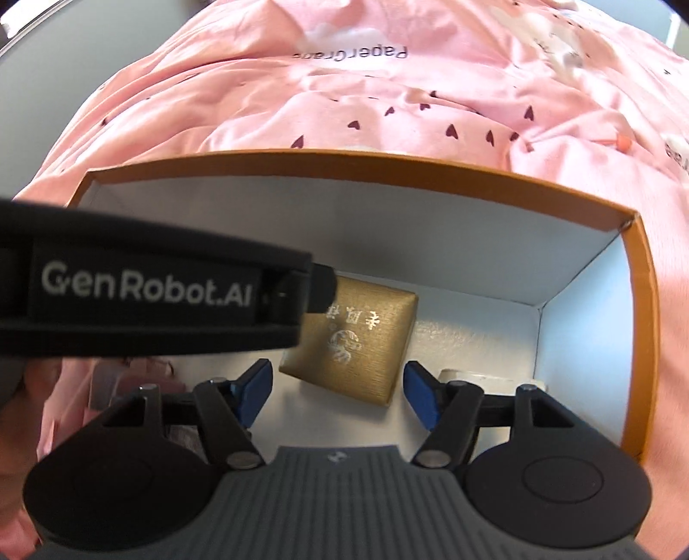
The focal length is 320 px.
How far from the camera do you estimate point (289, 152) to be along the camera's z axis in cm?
11.3

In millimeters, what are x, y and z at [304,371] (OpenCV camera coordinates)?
(-17, 40, 158)

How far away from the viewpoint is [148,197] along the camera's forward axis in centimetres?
16.8

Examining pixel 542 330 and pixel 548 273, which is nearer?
pixel 548 273

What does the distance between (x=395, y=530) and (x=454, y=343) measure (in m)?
0.157

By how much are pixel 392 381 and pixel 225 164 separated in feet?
0.412

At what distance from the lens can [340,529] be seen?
0.040m

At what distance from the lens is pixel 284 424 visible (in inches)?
7.36

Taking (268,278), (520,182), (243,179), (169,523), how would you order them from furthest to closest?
1. (243,179)
2. (520,182)
3. (268,278)
4. (169,523)

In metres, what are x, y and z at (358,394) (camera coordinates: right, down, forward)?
(0.009, 0.049, 0.149)

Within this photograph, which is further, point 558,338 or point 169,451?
point 558,338

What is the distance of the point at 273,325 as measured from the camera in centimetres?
6.7

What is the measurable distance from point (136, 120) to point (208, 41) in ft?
0.810

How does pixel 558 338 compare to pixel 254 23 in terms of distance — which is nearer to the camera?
pixel 558 338

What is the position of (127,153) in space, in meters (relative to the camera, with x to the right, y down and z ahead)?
(-0.198, -0.129, 0.234)

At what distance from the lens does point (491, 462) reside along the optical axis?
0.053 meters

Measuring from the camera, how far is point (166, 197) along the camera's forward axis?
0.165 metres

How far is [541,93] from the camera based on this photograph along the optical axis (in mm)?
222

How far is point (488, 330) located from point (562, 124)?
8.28 inches

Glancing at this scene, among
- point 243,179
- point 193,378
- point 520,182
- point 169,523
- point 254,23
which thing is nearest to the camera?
point 169,523

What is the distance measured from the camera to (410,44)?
1.070 feet

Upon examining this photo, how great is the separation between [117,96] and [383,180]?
0.487 metres

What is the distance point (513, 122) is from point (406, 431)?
10.69 inches
